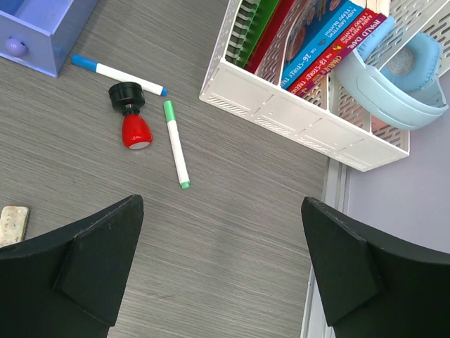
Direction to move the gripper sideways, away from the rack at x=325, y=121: left.
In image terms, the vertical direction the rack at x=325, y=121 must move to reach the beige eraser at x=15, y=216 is down.
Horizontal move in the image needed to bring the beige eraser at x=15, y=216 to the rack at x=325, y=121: right.
